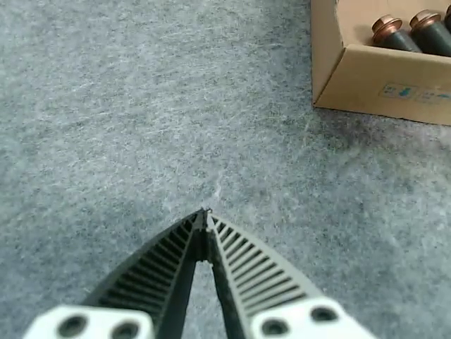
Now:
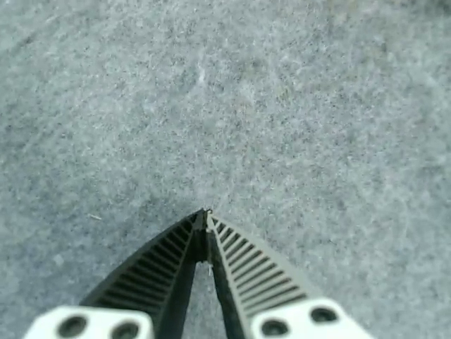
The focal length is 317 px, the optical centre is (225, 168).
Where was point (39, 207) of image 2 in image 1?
[37, 268]
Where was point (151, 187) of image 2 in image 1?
hidden
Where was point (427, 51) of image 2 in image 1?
[393, 216]
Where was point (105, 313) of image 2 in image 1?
on the gripper
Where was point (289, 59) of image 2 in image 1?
[288, 195]
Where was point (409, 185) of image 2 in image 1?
[370, 326]
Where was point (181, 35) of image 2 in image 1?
[207, 153]
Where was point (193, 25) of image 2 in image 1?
[219, 148]
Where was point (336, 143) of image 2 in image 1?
[315, 274]
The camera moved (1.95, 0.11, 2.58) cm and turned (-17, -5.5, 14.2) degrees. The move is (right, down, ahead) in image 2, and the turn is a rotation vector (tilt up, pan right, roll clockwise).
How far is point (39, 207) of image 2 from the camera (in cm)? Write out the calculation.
In image 1: (37, 268)
Lens distortion: small
With the camera's turn undone = (37, 268) rotated by (17, 5.5, -14.2) degrees = (102, 204)
Shift in x = 102 − 39 = 63 px
Pixels from centre = 102 − 225 = -123 px
Depth = (focal length × move right − pixels from centre × move ahead) ÷ shift = (317 × 1.95 − (-123) × 2.58) ÷ 63 = (618.15 − (-317.34)) ÷ 63 = 935.49 ÷ 63 = 14.8 cm
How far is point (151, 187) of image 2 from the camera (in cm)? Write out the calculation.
In image 1: hidden, so can't triangulate
Depth ≈ 14.5 cm
